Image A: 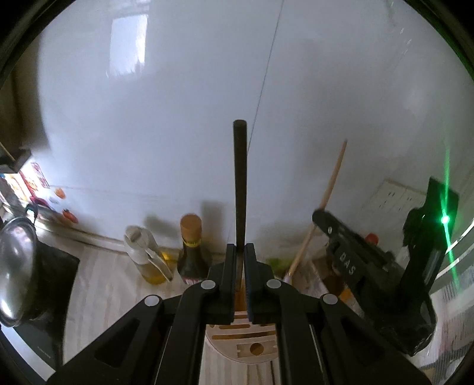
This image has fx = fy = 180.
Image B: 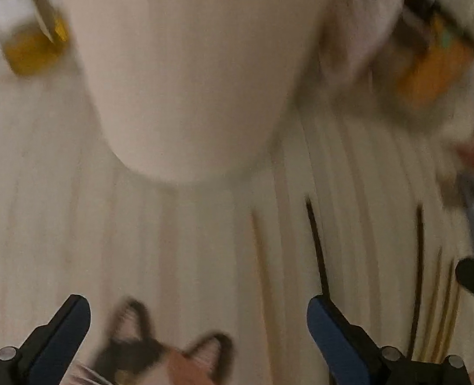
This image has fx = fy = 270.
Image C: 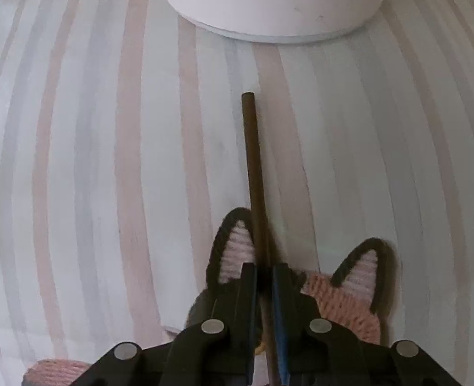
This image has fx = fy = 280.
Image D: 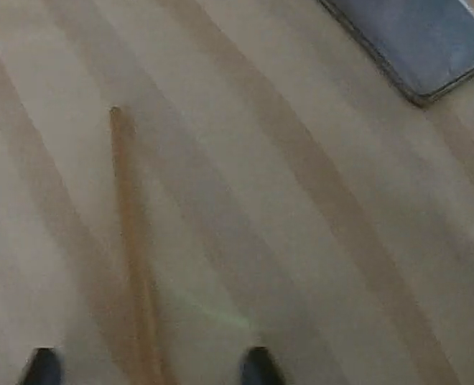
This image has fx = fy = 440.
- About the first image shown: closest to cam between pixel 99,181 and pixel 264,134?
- pixel 264,134
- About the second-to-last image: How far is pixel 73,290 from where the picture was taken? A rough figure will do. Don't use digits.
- twelve centimetres
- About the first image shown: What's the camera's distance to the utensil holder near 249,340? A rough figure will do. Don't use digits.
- seventeen centimetres
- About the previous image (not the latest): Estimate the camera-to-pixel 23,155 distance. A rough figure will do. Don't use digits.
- thirteen centimetres
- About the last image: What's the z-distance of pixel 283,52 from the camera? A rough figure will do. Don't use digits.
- seventeen centimetres
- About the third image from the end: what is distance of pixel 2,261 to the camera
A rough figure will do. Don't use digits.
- fifteen centimetres
